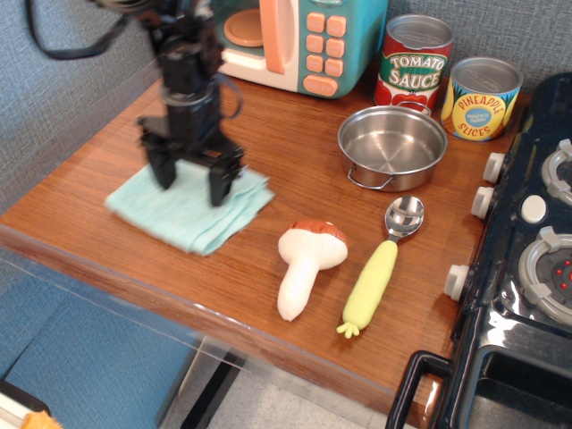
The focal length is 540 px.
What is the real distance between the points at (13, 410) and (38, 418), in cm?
1.4
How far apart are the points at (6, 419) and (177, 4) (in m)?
0.258
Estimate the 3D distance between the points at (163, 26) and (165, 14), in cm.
3.2
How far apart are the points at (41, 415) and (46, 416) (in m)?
0.003
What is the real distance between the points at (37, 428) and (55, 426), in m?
0.008
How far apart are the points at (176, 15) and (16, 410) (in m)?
0.246
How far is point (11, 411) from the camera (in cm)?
26.3
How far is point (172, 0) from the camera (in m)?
0.349
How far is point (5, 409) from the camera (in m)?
0.264
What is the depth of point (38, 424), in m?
0.259
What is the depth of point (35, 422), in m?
0.259
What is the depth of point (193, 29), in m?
0.380
